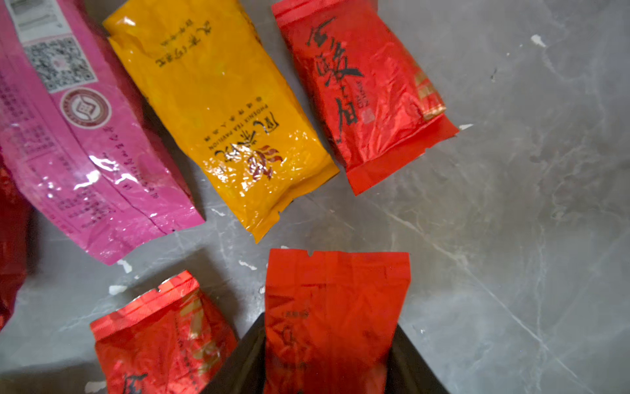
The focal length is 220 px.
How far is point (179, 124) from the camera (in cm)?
9.6
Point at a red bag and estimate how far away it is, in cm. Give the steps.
Pixel: (377, 100)
Edge pixels: (313, 101), (407, 50)
Span in pixels = √((407 - 313)² + (101 - 50)²) = 107 px
Real span ≈ 4.5 cm
Distance from the camera = focal length · real span / span in pixels = 220 · 4.5 / 107 = 9.3 cm
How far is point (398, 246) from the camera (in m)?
0.137
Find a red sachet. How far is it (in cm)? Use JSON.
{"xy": [165, 341], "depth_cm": 10.8}
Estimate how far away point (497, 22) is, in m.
0.135
